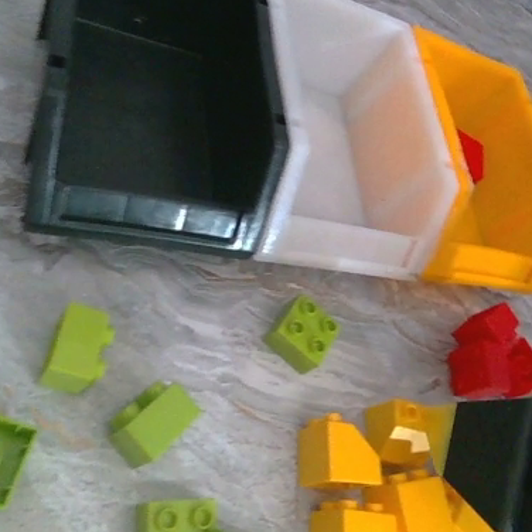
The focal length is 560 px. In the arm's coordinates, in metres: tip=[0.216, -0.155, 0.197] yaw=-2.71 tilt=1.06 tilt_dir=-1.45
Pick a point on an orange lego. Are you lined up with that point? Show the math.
Orange lego: pixel (338, 460)
Going straight down, the gripper lands at: (56, 529)
Error right in the image ≈ 0.124 m
Error up in the image ≈ 0.034 m
Image right, in the arm's axes = (cos(yaw), sin(yaw)) = (cos(-2.71), sin(-2.71)) = (-0.908, -0.418)
Image up, in the arm's axes = (-sin(yaw), cos(yaw)) = (0.418, -0.908)
Move = error right * image right + error up * image up = 0.124 * (-0.908, -0.418) + 0.034 * (0.418, -0.908) = (-0.098, -0.083) m
Goal = tip + move = (0.216, -0.155) + (-0.098, -0.083) = (0.118, -0.238) m
Distance to move = sqrt((-0.098)^2 + (-0.083)^2) = 0.128 m
Lined up (within 0.02 m)? 0.128 >= 0.02, so no
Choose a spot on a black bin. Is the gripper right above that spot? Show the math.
Black bin: pixel (159, 143)
Going straight down, the gripper lands at: (56, 529)
Error right in the image ≈ 0.020 m
Error up in the image ≈ 0.215 m
Image right, in the arm's axes = (cos(yaw), sin(yaw)) = (cos(-2.71), sin(-2.71)) = (-0.908, -0.418)
Image up, in the arm's axes = (-sin(yaw), cos(yaw)) = (0.418, -0.908)
Move = error right * image right + error up * image up = 0.020 * (-0.908, -0.418) + 0.215 * (0.418, -0.908) = (0.072, -0.204) m
Goal = tip + move = (0.216, -0.155) + (0.072, -0.204) = (0.288, -0.359) m
Distance to move = sqrt(0.072^2 + (-0.204)^2) = 0.216 m
Lined up (within 0.02 m)? 0.216 >= 0.02, so no
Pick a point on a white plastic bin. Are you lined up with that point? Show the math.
White plastic bin: pixel (369, 184)
Going straight down, the gripper lands at: (56, 529)
Error right in the image ≈ 0.173 m
Error up in the image ≈ 0.231 m
Image right, in the arm's axes = (cos(yaw), sin(yaw)) = (cos(-2.71), sin(-2.71)) = (-0.908, -0.418)
Image up, in the arm's axes = (-sin(yaw), cos(yaw)) = (0.418, -0.908)
Move = error right * image right + error up * image up = 0.173 * (-0.908, -0.418) + 0.231 * (0.418, -0.908) = (-0.061, -0.282) m
Goal = tip + move = (0.216, -0.155) + (-0.061, -0.282) = (0.155, -0.437) m
Distance to move = sqrt((-0.061)^2 + (-0.282)^2) = 0.289 m
Lined up (within 0.02 m)? 0.289 >= 0.02, so no
